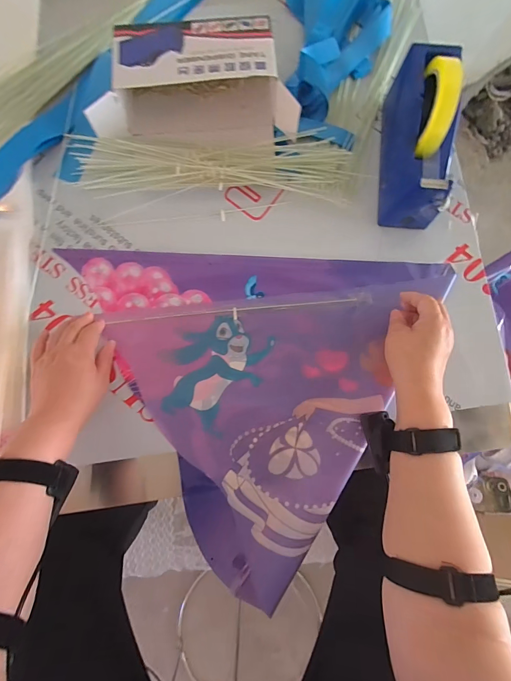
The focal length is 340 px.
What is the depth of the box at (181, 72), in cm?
47.4
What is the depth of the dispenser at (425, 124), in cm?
44.2
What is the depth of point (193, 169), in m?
0.478
